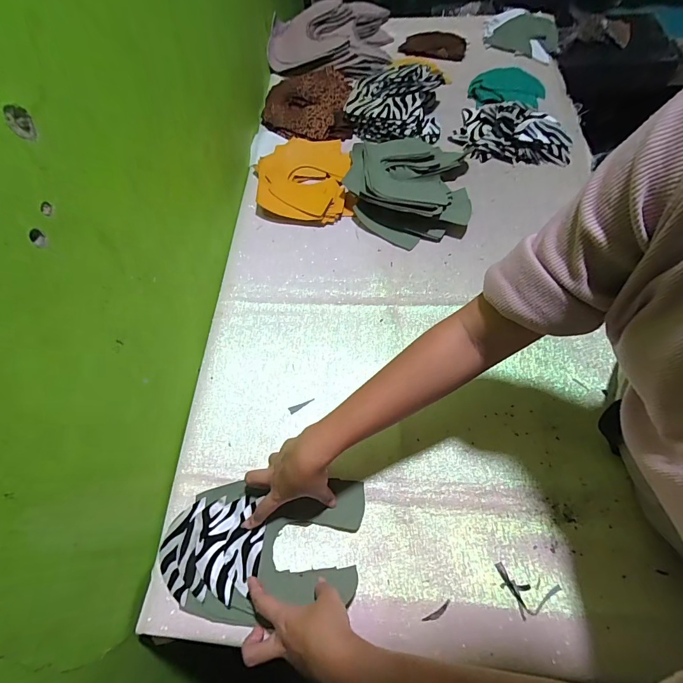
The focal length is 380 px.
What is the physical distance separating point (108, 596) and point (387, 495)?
31.0 cm

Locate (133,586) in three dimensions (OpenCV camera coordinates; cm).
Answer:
(-22.8, 26.9, 41.7)

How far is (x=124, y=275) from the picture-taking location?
15.00 inches

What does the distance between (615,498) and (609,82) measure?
1.081 m

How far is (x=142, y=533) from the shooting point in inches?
16.76

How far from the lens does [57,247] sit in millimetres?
304

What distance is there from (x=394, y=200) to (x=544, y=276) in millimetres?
344

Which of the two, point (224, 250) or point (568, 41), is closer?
point (224, 250)

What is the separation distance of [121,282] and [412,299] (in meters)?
0.380

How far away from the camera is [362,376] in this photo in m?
0.530

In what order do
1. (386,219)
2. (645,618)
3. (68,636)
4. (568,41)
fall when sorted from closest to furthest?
(68,636), (645,618), (386,219), (568,41)

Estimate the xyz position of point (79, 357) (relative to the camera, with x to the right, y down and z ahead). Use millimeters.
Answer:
(-227, 14, 330)

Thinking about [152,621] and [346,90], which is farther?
[346,90]

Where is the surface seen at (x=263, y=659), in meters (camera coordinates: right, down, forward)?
(-0.072, 0.292, 0.349)

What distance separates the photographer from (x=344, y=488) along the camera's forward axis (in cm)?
46.3

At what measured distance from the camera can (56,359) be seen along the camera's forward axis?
0.307m

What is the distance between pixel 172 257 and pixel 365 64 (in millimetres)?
615

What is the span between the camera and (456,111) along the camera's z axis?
72.9 centimetres

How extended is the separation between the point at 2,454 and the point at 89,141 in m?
0.263

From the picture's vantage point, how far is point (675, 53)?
0.946 m

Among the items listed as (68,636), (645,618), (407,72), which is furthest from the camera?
(407,72)

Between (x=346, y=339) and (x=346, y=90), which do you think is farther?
(x=346, y=90)

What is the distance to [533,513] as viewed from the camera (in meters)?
0.442
